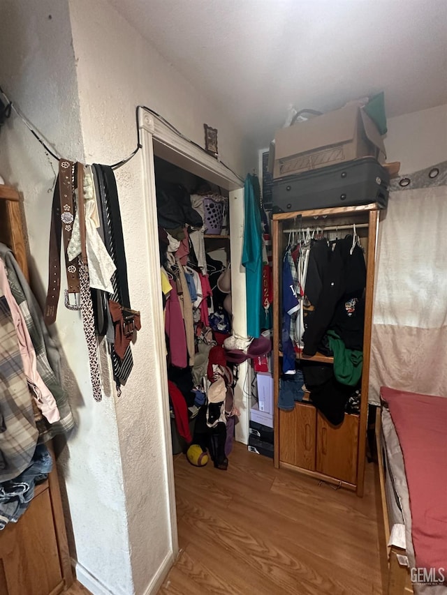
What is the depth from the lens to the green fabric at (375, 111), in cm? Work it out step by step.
Opposite edges: (379, 92), (383, 135)
Physical span across the line of sight: about 22.9 cm
Span in the image = sqrt((383 - 379)^2 + (135 - 92)^2) = 43 px
Focal length: about 280 px
Depth = focal length * physical span / span in the image = 280 * 22.9 / 43 = 149.1 cm
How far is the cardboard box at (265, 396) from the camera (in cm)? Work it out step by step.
Opposite edges: (265, 373), (265, 412)
Physical span across the line of sight: about 29.7 cm
Span in the image = 412 - 373 = 39 px
Depth = focal length * physical span / span in the image = 280 * 29.7 / 39 = 213.2 cm
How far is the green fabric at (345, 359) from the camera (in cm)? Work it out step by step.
Opposite edges: (333, 331), (344, 385)
Physical span across the line of sight: about 33.4 cm
Span in the image = sqrt((344 - 333)^2 + (385 - 331)^2) = 55 px
Depth = focal length * physical span / span in the image = 280 * 33.4 / 55 = 170.0 cm
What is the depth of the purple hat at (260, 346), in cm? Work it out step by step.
Opposite edges: (248, 347), (271, 347)
Physical span across the line of sight: about 17.3 cm
Span in the image = 271 - 248 = 23 px
Depth = focal length * physical span / span in the image = 280 * 17.3 / 23 = 210.6 cm
